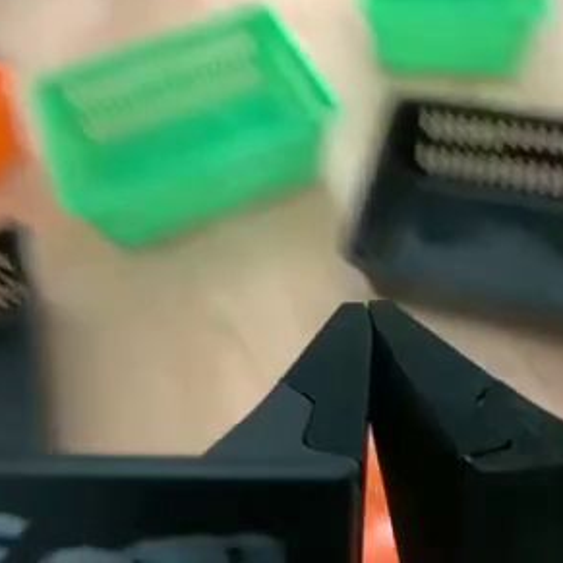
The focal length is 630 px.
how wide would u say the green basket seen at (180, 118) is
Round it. 15 centimeters
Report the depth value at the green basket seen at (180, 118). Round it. 40 centimeters
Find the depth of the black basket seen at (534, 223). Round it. 34 centimeters
